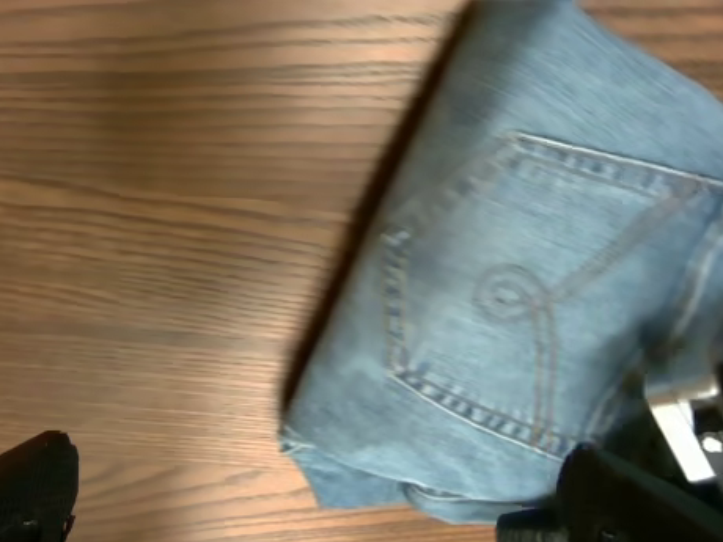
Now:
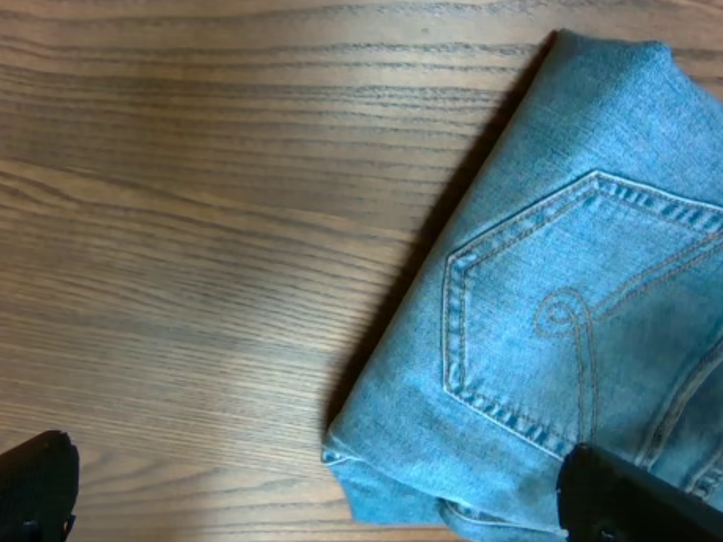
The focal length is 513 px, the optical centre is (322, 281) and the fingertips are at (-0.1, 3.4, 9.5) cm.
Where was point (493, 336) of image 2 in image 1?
[432, 317]
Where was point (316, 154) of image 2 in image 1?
[241, 140]
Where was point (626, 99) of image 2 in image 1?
[535, 55]
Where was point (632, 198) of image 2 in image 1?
[569, 162]
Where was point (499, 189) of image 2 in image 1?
[424, 161]
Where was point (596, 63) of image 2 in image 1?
[506, 23]
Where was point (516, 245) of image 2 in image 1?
[444, 219]
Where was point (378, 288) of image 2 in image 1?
[320, 272]
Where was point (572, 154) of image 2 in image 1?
[488, 117]
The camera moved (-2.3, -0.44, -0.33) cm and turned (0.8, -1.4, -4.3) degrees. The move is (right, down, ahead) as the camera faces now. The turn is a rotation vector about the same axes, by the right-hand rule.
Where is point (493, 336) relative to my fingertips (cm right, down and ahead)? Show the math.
Match in image 1: (432, 317)
Lens distortion: small
With the camera's turn undone = (432, 317) rotated by (-0.8, 1.4, 4.3) degrees = (442, 333)
Shift in x = 442 - 493 = -51 px
Pixels from centre = 442 - 322 = 120 px
Depth = (focal length * move right - pixels from centre * move ahead) / shift = (513 * (-2.3) - 120 * (-0.33)) / (-51) = (-1179.9 - (-39.6)) / (-51) = -1140.3 / (-51) = 22.4 cm
Right of the camera = (x - centre x) * depth / focal length = (493 - 322) * 22.4 / 513 = 7.5 cm
Down from the camera = (y - centre y) * depth / focal length = (336 - 281) * 22.4 / 513 = 2.4 cm
From the fingertips = (right, down, depth) - fingertips = (7.5, 2.4, 22.4) - (-0.1, 3.4, 9.5) = (7.6, -1.0, 12.9) cm
Would the fingertips close on that exact spot? no
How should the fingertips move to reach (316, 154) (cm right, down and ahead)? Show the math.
Match in image 1: (241, 140)
Lens distortion: small
With the camera's turn undone = (241, 140) rotated by (-0.8, 1.4, 4.3) degrees = (265, 143)
Shift in x = 265 - 316 = -51 px
Pixels from centre = 265 - 322 = -57 px
Depth = (focal length * move right - pixels from centre * move ahead) / shift = (513 * (-2.3) - (-57) * (-0.33)) / (-51) = (-1179.9 - 18.81) / (-51) = -1198.71 / (-51) = 23.5 cm
Right of the camera = (x - centre x) * depth / focal length = (316 - 322) * 23.5 / 513 = -0.3 cm
Down from the camera = (y - centre y) * depth / focal length = (154 - 281) * 23.5 / 513 = -5.8 cm
From the fingertips = (right, down, depth) - fingertips = (-0.3, -5.8, 23.5) - (-0.1, 3.4, 9.5) = (-0.2, -9.2, 14.0) cm
Would the fingertips close on that exact spot? no
